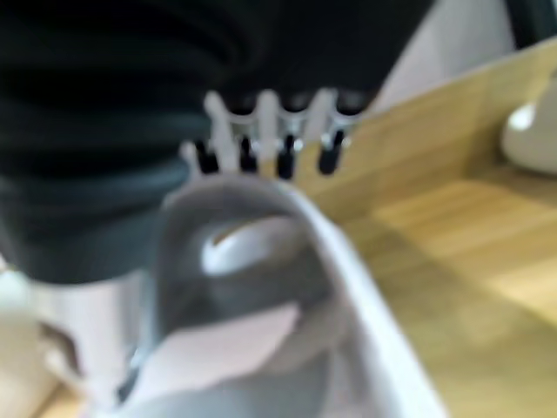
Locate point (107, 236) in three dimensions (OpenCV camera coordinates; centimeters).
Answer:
(-4.1, 0.6, 6.4)

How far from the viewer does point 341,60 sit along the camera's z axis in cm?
7.1

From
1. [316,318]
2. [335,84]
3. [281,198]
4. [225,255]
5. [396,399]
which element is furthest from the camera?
[225,255]

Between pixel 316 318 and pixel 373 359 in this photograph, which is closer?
pixel 373 359

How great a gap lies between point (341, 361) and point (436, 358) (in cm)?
3.8

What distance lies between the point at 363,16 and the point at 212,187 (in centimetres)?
9.4

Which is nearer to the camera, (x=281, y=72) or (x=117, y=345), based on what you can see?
(x=281, y=72)

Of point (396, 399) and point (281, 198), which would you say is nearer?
point (396, 399)

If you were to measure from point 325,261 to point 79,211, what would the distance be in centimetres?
6.6

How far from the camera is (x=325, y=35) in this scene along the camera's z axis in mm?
64

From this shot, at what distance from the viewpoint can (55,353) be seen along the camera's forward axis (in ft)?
0.292

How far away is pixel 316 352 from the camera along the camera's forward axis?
0.395 feet

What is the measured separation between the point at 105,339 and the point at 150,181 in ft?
0.224

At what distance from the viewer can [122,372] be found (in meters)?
0.106

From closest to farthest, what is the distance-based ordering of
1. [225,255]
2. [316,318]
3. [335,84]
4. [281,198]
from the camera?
[335,84]
[281,198]
[316,318]
[225,255]

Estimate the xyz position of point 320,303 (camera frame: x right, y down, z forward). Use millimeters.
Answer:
(25, 50, 145)

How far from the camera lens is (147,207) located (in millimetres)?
64

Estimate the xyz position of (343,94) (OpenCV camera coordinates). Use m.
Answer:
(0.022, -0.039, 0.088)

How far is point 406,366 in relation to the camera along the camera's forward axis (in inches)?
2.55

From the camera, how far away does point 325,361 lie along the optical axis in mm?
113

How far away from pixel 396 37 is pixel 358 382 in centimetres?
9.8

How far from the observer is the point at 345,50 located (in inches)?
2.69

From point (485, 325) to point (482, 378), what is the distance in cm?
2.5
